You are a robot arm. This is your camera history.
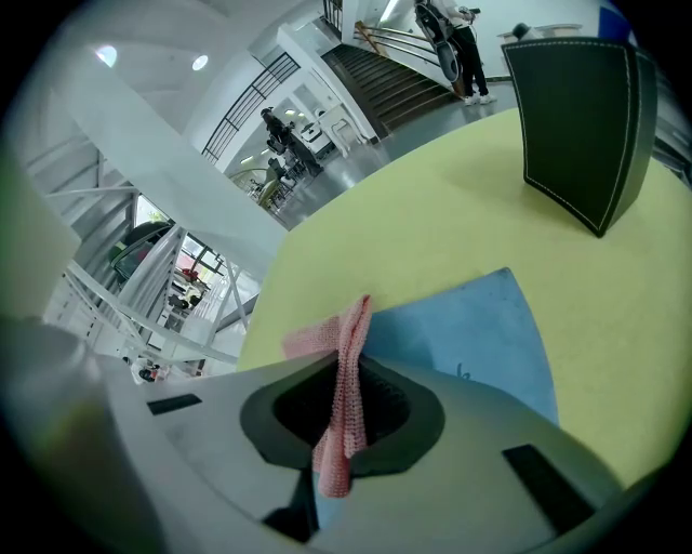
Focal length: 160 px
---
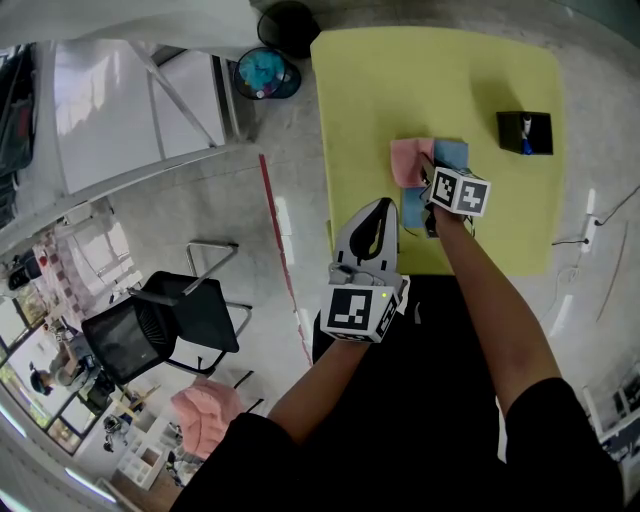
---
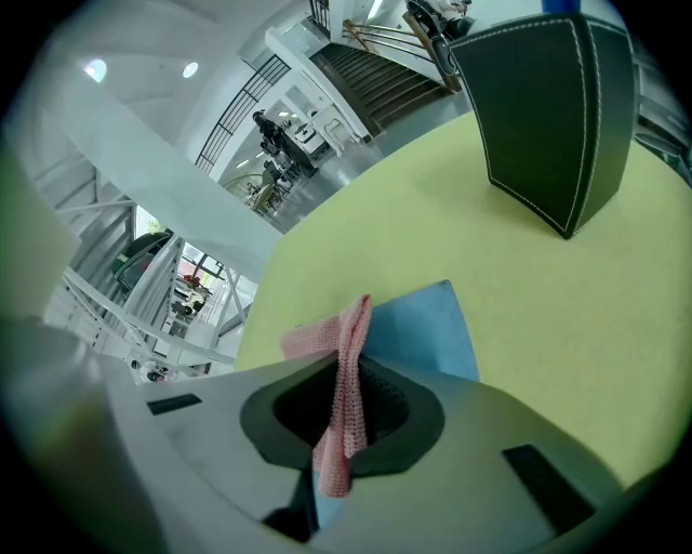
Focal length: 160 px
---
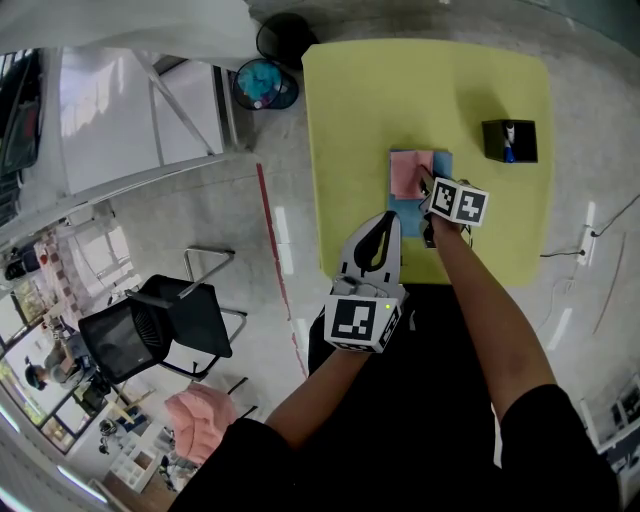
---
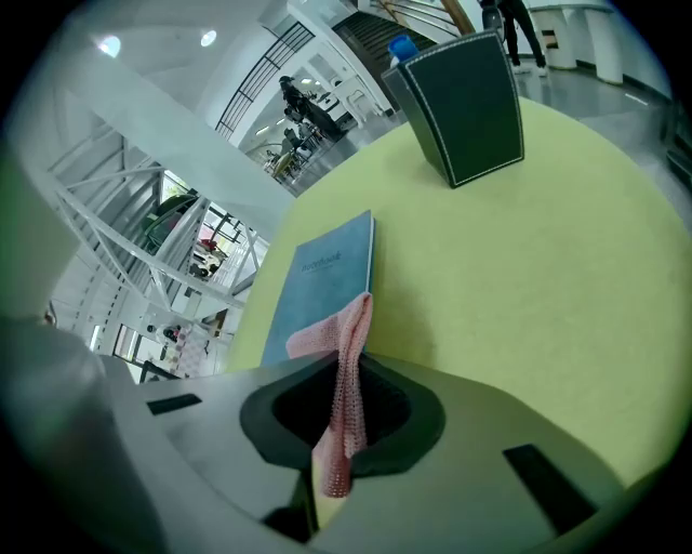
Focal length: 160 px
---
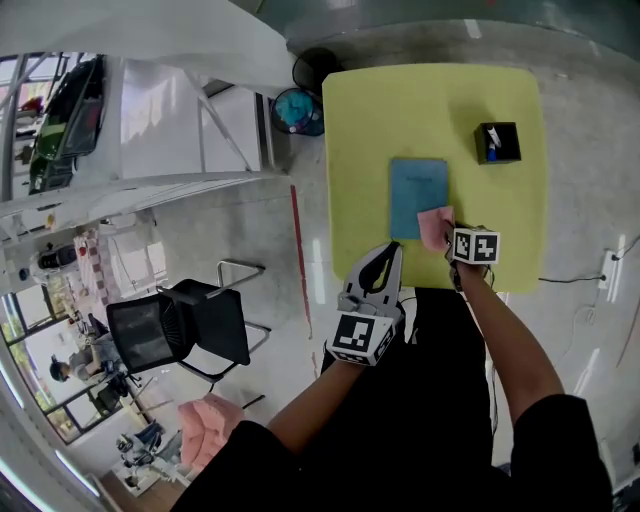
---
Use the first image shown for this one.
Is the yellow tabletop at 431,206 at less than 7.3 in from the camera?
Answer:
yes
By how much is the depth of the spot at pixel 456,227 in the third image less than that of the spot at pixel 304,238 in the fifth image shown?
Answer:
7 in
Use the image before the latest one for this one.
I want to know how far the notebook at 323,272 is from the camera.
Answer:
7 in
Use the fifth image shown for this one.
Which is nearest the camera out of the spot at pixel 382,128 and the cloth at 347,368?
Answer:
the cloth at 347,368
